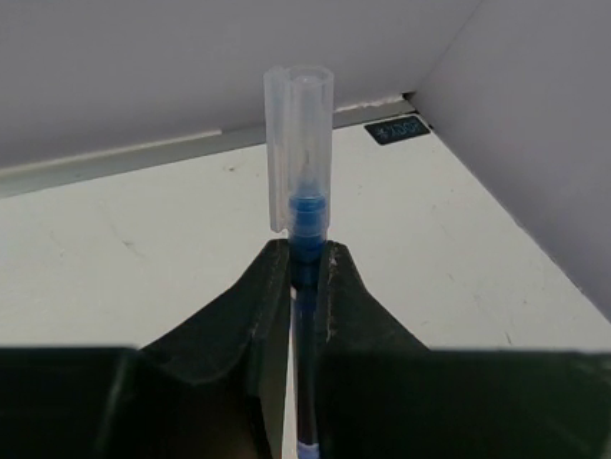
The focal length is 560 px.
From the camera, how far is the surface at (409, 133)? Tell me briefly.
700mm or so.

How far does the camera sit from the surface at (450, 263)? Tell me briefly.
It's roughly 571mm from the lens.

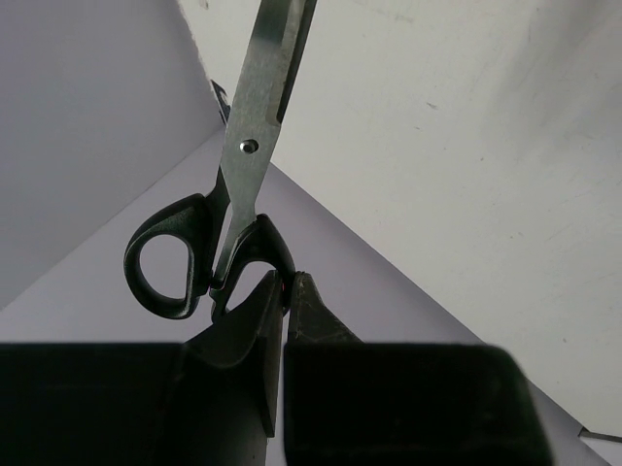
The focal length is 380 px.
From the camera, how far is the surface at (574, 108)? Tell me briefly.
201mm or so.

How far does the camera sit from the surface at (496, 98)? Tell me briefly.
It's roughly 233mm from the lens.

